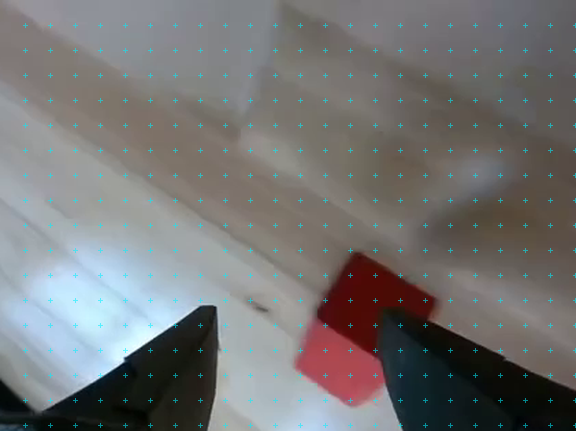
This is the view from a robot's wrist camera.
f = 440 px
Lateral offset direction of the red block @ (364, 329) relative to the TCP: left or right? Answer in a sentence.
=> Pretty sure it's right.
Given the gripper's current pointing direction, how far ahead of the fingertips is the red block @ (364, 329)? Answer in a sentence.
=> That'd be 2.0 centimetres.
